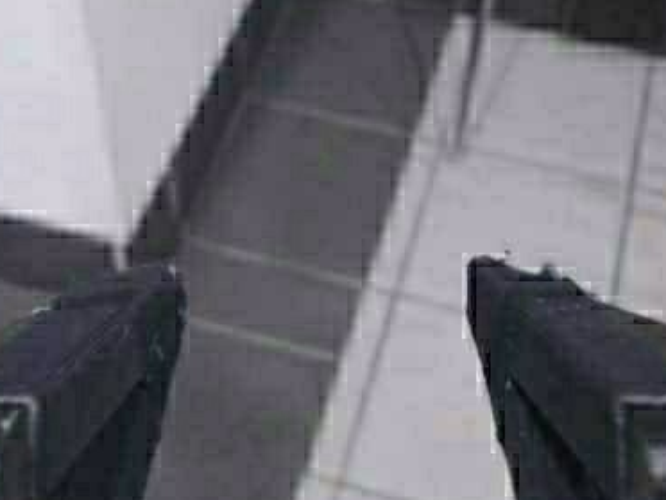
| the surface at (119, 149) z distance from camera | 4.3 ft. |
| the surface at (405, 398) z distance from camera | 4.9 ft. |
| the surface at (9, 106) z distance from camera | 4.1 ft. |
| the surface at (307, 418) z distance from camera | 4.8 ft. |
| the surface at (68, 214) z distance from camera | 4.6 ft. |
